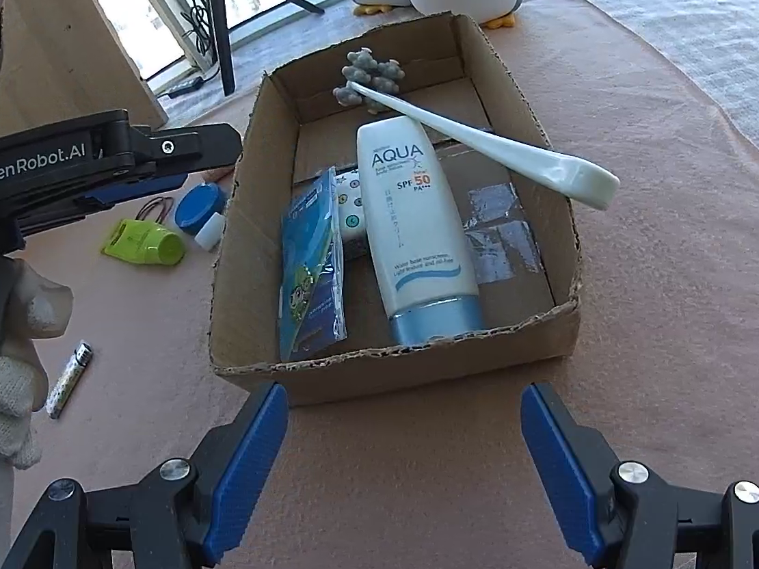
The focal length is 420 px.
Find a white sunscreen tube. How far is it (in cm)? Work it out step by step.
Pixel: (420, 254)
Opposite edges: (368, 240), (459, 218)
Size in pixels = sqrt((459 - 368)^2 + (240 - 218)^2) = 94 px
True size: about 4.6 cm
Depth = focal length * true size / size in pixels = 420 * 4.6 / 94 = 20.6 cm
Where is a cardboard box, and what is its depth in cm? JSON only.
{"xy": [523, 238], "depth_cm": 22.9}
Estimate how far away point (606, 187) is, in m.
0.140
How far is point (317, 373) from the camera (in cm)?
16.7
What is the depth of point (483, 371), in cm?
18.5
